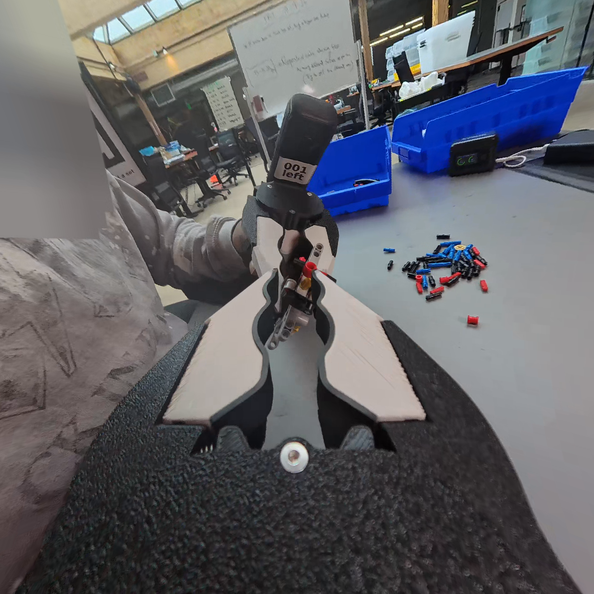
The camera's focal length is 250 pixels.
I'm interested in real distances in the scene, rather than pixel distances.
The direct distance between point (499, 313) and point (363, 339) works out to 8.6 inches.
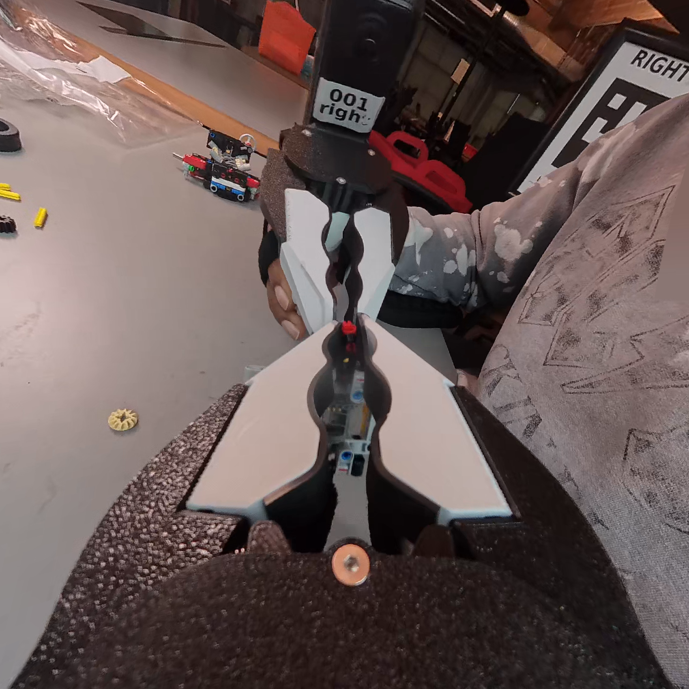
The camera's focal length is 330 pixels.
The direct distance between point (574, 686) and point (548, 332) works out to 9.6 inches.
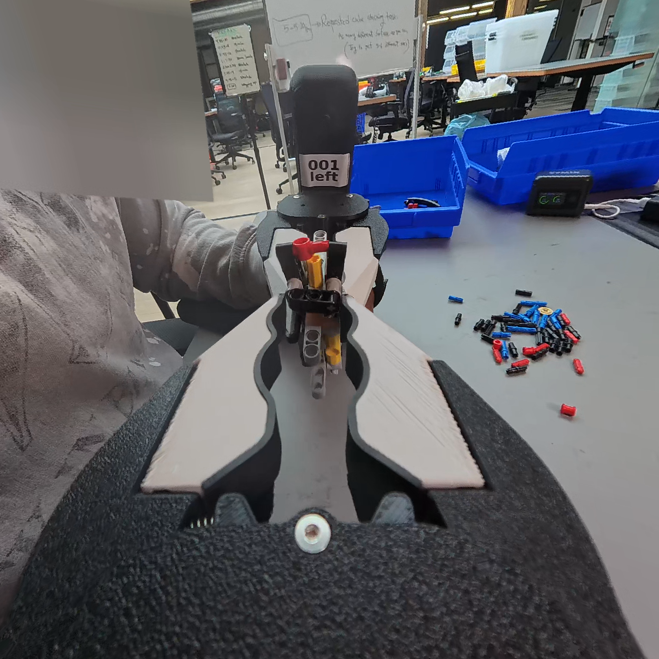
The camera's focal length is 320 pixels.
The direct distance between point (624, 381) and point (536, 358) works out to 2.3 inches.
